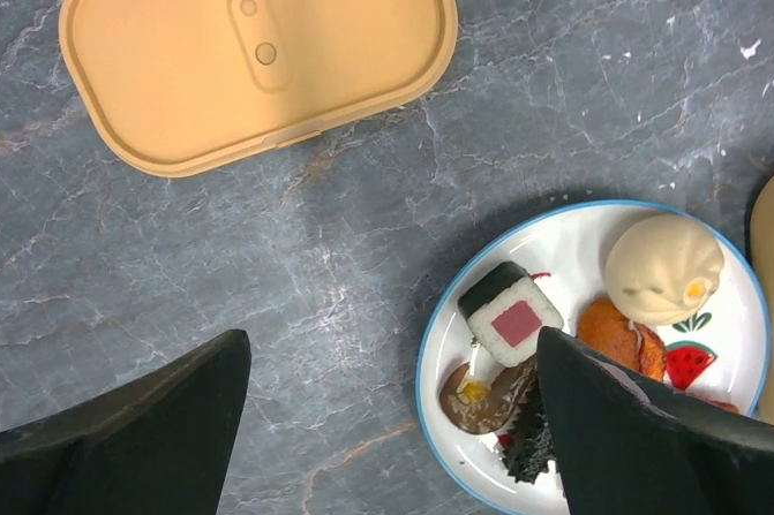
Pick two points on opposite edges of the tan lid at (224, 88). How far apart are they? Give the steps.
Actual span ≈ 16.9 cm
Endpoints: (77, 88), (428, 88)
Span in pixels = 428 - 77 = 351 px
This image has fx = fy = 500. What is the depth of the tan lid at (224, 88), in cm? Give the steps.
Distance = focal length × actual span / span in pixels = 500 × 16.9 / 351 = 24.1 cm
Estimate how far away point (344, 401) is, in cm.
30.7
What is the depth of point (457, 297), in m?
0.274
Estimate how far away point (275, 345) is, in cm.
29.4
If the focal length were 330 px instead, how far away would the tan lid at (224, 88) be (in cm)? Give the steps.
Distance = focal length × actual span / span in pixels = 330 × 16.9 / 351 = 15.9 cm
